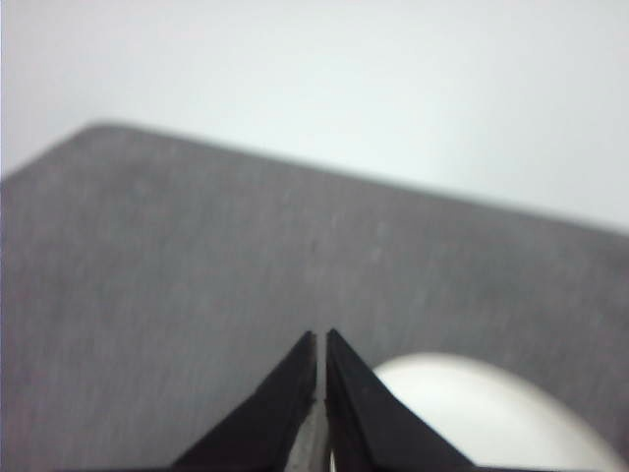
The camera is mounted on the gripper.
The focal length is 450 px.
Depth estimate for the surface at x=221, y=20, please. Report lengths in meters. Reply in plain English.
The camera sees the surface at x=221, y=20 at a depth of 0.640 m.
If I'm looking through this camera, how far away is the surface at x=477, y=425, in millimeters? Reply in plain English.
From the viewpoint of this photo, the surface at x=477, y=425 is 333 mm away.
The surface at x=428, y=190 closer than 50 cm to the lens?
No.
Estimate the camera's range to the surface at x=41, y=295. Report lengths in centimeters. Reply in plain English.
The surface at x=41, y=295 appears at a camera distance of 34.8 cm.
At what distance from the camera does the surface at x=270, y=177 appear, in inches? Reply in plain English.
The z-distance from the camera to the surface at x=270, y=177 is 27.0 in.
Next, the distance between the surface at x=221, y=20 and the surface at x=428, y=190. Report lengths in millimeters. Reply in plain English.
The direct distance between the surface at x=221, y=20 and the surface at x=428, y=190 works out to 421 mm.
